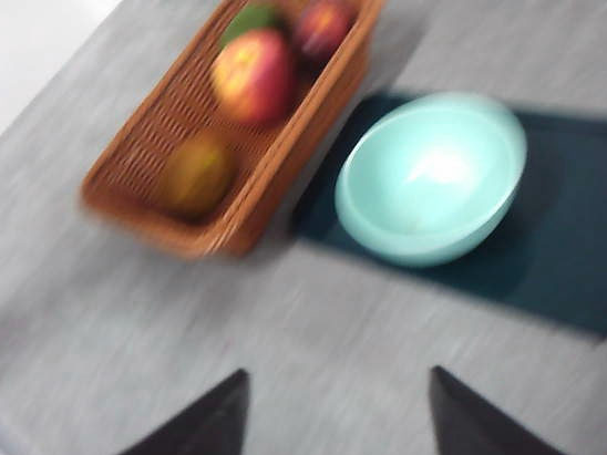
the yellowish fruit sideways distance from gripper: Left by 119 mm.
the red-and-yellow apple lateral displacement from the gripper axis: Left by 72 mm.
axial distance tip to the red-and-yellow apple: 364 mm.
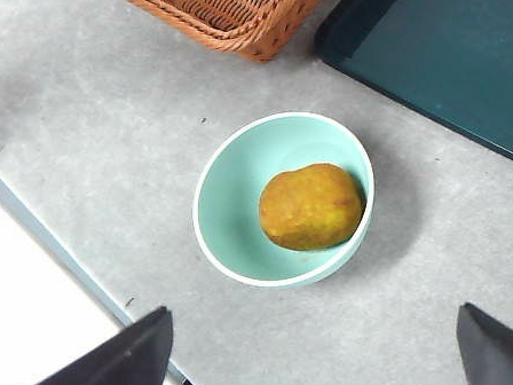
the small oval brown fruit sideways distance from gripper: Left by 4 mm.
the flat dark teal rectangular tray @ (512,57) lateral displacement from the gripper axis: Right by 145 mm.
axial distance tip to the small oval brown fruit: 199 mm.
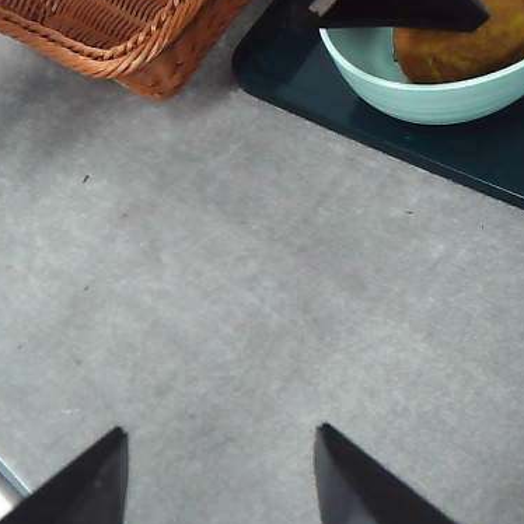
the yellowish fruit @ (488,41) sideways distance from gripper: Right by 121 mm.
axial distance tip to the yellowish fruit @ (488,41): 205 mm.
